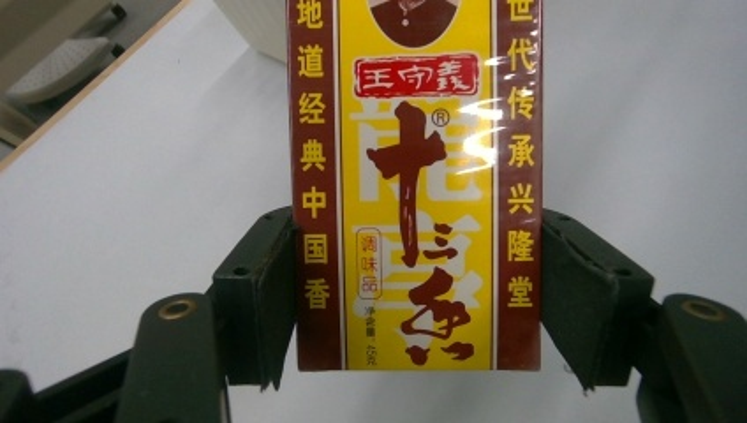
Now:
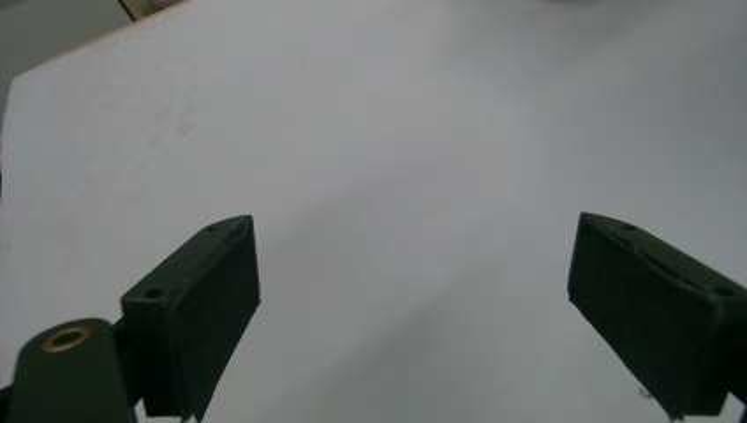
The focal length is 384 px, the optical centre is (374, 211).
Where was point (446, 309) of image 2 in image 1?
out of view
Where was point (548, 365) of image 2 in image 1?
out of view
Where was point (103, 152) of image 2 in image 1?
out of view
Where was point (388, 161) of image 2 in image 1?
hidden
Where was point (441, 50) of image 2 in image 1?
[260, 188]
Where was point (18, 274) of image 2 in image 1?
out of view
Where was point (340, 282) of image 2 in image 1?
out of view
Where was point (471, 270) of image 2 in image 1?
out of view
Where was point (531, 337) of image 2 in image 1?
out of view
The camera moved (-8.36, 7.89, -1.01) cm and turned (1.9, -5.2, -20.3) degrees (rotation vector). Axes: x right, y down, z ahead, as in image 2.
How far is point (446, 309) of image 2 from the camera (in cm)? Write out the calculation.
Match in image 1: out of view, so can't triangulate
Depth by eye ~ 15.2 cm
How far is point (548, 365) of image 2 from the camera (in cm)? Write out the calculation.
Match in image 1: out of view, so can't triangulate
Depth by eye ~ 13.4 cm
